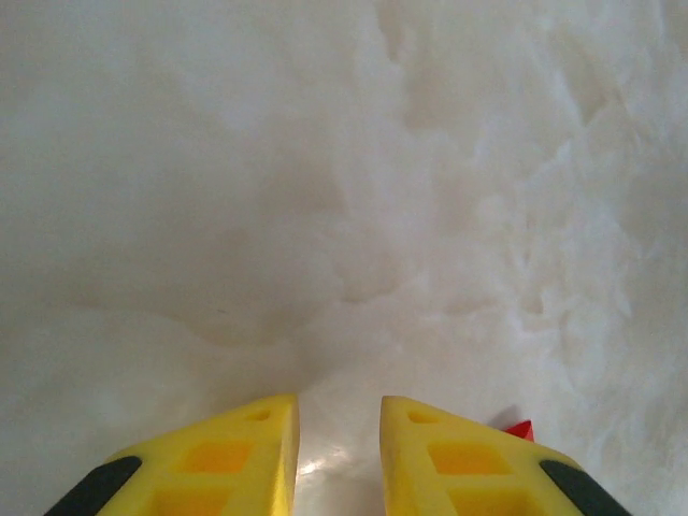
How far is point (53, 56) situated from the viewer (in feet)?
0.234

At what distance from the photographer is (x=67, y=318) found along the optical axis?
0.075m

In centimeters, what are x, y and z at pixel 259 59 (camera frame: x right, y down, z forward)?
(-1.7, -4.4, 9.1)

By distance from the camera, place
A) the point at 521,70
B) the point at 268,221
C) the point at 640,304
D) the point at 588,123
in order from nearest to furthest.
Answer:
the point at 268,221, the point at 521,70, the point at 588,123, the point at 640,304

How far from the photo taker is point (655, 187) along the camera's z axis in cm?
19.5

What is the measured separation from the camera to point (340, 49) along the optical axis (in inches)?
3.98

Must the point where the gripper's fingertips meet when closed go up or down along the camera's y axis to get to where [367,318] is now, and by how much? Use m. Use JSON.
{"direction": "up", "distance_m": 0.019}

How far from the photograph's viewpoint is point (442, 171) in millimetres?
122

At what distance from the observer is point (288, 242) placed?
3.82 inches

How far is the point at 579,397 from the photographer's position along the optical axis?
0.170m

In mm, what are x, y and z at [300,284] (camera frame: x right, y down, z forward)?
(-9, 5, 99)

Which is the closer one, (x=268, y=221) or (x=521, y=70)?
(x=268, y=221)

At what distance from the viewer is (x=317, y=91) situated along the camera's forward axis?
0.324 ft

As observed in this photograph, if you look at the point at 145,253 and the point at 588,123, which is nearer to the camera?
the point at 145,253

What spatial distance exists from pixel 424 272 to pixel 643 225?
13.7 cm

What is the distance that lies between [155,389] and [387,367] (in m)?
0.059

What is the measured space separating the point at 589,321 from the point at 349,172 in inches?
5.06

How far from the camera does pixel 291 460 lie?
83 millimetres

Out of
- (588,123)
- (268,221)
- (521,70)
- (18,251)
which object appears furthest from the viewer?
(588,123)

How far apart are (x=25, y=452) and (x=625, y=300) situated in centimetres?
21.5

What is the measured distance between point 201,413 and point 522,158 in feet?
0.408

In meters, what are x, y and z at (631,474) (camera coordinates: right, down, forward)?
(0.141, 0.102, 0.201)

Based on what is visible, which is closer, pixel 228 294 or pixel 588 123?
pixel 228 294

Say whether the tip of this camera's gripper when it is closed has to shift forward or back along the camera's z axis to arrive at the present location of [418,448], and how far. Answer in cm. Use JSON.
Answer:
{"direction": "back", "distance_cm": 2.7}

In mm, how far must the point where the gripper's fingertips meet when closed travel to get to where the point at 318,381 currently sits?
12

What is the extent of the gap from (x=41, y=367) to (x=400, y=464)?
6.4 centimetres

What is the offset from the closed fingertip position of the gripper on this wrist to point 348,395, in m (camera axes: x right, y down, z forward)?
(0.002, 0.000, 0.015)
